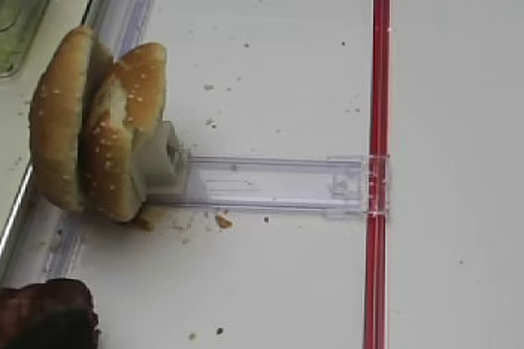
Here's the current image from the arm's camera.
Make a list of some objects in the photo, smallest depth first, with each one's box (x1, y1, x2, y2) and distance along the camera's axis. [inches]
- sesame burger bun: [30, 27, 112, 212], 12.7 in
- sesame burger bun: [82, 43, 167, 222], 13.2 in
- clear plastic rail: [148, 152, 387, 216], 16.1 in

